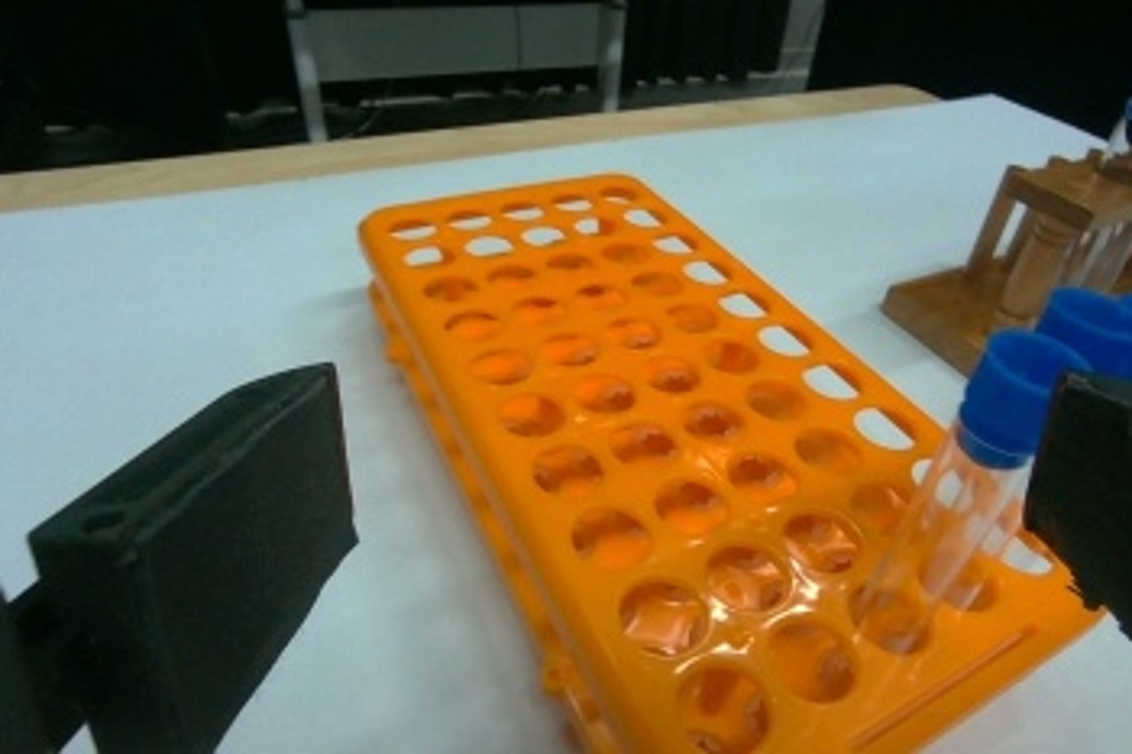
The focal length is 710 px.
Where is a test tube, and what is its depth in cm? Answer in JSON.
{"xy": [971, 490], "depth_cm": 12.3}
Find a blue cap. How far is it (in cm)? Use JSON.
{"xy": [1004, 409], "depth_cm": 10.1}
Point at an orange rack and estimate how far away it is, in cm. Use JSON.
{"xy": [690, 454], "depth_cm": 18.5}
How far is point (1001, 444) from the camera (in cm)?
10.6
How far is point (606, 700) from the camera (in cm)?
13.8
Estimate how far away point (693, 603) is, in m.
0.154
